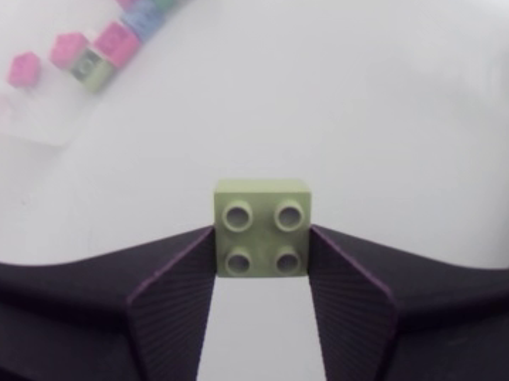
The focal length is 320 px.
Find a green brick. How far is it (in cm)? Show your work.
Position in the image: (261, 206)
Opposite edges: (216, 228), (308, 228)
Apparent size = 308 - 216 = 92 px
Real size ≈ 2.8 cm
Depth = focal length · real size / apparent size = 320 · 2.8 / 92 = 9.7 cm
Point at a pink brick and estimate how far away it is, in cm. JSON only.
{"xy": [115, 43], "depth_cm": 24.6}
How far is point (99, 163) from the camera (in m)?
0.25
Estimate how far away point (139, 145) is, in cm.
25.1
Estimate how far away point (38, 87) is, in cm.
19.7
